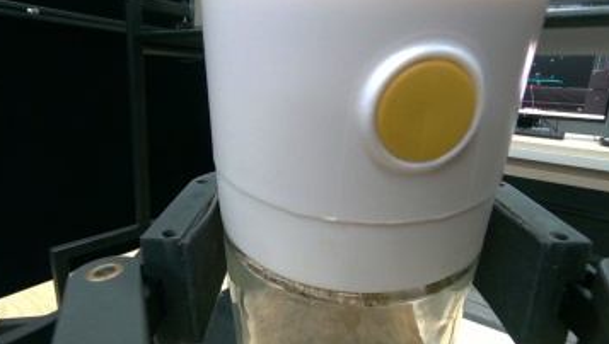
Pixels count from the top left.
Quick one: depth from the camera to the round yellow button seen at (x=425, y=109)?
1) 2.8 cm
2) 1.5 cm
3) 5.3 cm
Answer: 3
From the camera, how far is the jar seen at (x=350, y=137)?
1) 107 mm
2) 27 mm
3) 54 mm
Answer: 3
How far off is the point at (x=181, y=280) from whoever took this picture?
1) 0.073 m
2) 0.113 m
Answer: 1
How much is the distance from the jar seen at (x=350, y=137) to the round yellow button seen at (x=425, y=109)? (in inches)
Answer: 0.4 in.
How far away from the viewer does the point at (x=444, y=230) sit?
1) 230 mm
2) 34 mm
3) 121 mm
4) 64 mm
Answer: 4
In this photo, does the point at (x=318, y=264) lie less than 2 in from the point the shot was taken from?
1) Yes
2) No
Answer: 2
